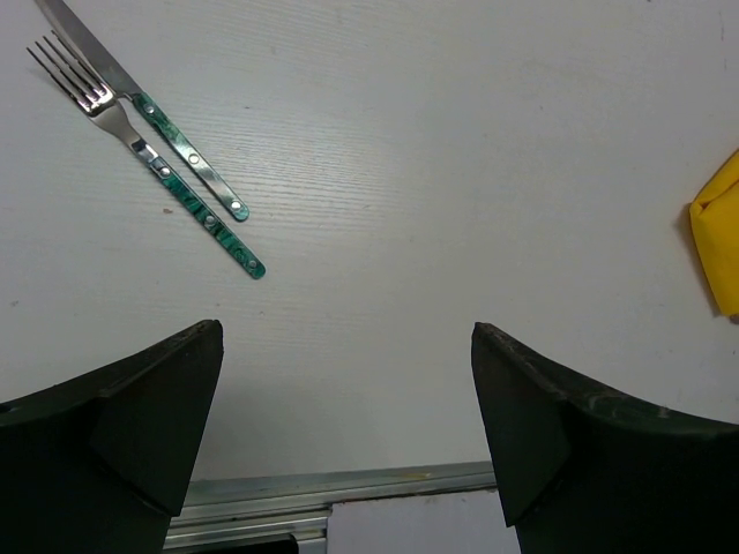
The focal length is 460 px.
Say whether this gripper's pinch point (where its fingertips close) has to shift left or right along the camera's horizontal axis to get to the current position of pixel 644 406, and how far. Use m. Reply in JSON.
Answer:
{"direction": "right", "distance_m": 0.055}

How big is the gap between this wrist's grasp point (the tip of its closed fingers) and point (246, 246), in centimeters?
22.8

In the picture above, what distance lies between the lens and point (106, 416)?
0.277 feet

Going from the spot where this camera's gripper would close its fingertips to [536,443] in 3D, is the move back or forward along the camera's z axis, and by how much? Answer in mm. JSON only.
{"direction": "back", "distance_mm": 57}

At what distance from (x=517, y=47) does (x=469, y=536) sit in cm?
46.1

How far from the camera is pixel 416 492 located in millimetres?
406

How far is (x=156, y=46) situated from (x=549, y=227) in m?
0.37

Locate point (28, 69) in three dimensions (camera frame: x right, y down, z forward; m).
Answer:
(-0.230, -0.146, 0.310)

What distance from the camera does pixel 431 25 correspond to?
0.40 metres

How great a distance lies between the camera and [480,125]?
416 mm

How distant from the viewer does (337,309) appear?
38.0 centimetres

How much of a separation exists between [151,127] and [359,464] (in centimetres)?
31.8

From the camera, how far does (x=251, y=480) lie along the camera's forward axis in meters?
0.36

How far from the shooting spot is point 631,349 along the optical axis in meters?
0.48

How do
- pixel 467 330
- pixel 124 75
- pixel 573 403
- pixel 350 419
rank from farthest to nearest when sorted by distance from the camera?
pixel 467 330
pixel 350 419
pixel 124 75
pixel 573 403

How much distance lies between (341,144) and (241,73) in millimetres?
94

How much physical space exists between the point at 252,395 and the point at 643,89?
496 mm

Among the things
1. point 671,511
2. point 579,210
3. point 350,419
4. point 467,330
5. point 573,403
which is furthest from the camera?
point 579,210

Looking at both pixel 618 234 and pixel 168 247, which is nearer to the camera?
pixel 168 247

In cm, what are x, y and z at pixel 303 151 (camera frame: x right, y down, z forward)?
(-4.7, -10.5, 36.8)

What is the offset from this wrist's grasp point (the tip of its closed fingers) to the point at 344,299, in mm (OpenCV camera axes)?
(-8, -2, 233)

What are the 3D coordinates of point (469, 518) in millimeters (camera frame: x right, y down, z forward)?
(101, 220, 417)

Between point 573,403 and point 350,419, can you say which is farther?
point 350,419

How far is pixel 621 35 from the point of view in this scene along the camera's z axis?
461 mm

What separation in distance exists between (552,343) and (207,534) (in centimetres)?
35.2

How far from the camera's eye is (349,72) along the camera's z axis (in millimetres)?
378
